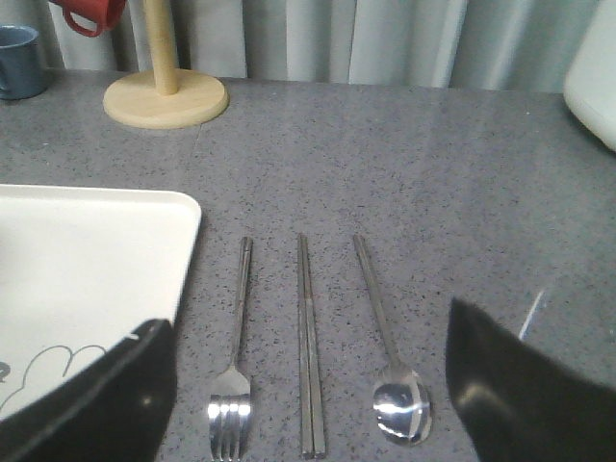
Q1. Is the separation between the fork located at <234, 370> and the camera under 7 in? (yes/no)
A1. No.

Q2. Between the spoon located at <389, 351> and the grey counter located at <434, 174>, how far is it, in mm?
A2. ~239 mm.

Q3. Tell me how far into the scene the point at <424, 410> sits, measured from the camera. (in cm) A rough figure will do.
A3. ~30 cm.

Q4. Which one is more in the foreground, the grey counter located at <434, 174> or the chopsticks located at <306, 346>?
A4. The chopsticks.

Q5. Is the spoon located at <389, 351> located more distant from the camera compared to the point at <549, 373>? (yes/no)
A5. Yes.

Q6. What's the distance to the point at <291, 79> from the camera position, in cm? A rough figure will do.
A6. ~68 cm.

